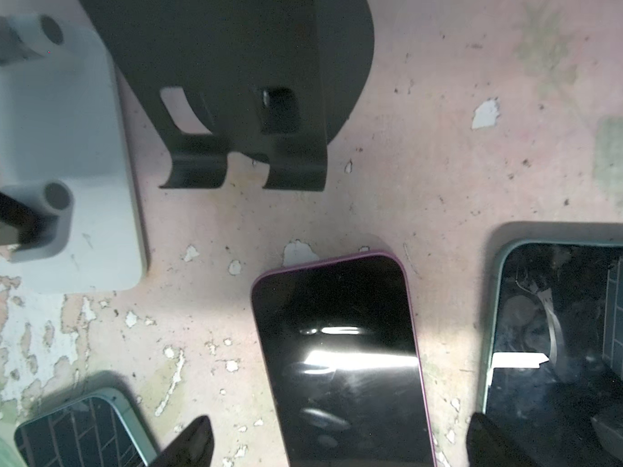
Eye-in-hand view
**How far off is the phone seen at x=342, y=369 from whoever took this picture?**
approx. 14.3 cm

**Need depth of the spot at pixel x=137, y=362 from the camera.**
approx. 16.8 cm

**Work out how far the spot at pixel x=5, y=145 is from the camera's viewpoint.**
approx. 16.3 cm

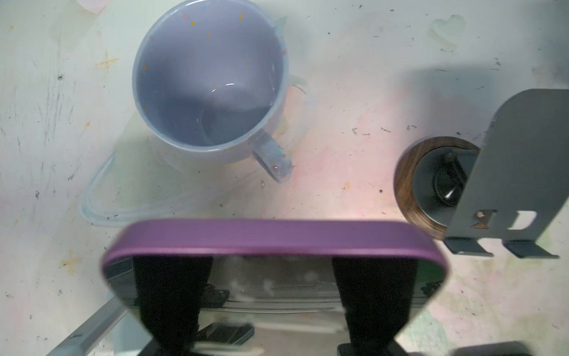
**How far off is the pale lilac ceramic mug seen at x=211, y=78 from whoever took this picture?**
approx. 21.5 cm

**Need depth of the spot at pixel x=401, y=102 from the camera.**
approx. 23.5 cm

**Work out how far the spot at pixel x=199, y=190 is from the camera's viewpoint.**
approx. 21.8 cm

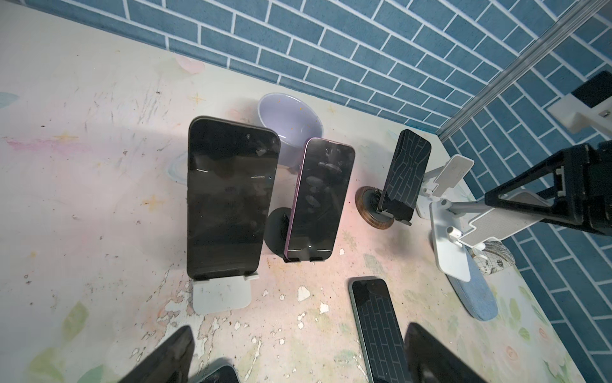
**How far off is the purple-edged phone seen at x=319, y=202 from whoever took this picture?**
approx. 27.0 cm

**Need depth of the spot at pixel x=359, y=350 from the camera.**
approx. 29.7 cm

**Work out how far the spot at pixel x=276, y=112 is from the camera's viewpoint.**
approx. 38.7 cm

